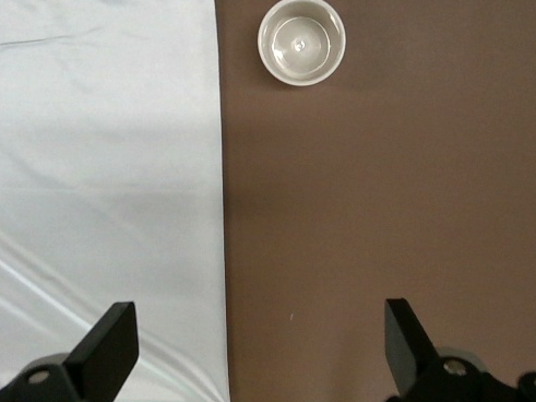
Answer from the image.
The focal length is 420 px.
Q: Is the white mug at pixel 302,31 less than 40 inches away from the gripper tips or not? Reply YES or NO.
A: YES
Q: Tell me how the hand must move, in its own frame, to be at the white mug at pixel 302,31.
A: right: 1.2 inches / up: 6.6 inches / forward: 15.2 inches
